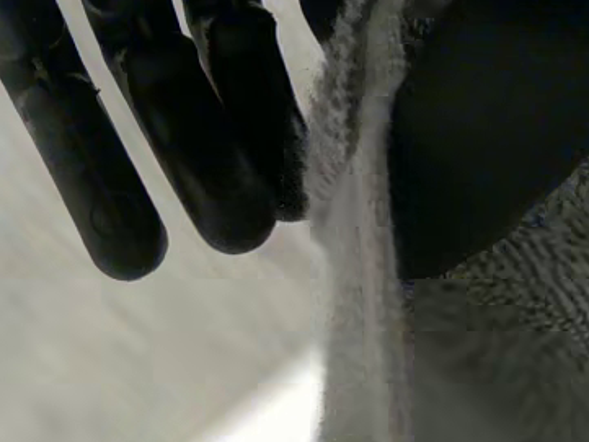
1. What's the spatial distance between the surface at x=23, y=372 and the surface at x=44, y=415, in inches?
1.5 in or so.
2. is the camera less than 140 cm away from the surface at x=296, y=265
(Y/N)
Y
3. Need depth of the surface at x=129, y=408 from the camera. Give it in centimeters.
The camera is 53.0 cm from the surface at x=129, y=408.
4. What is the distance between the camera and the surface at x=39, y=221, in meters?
Somewhere near 0.520 m.
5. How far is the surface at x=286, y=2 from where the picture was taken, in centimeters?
It's 61.5 cm away.
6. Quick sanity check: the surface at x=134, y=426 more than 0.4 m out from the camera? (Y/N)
Y
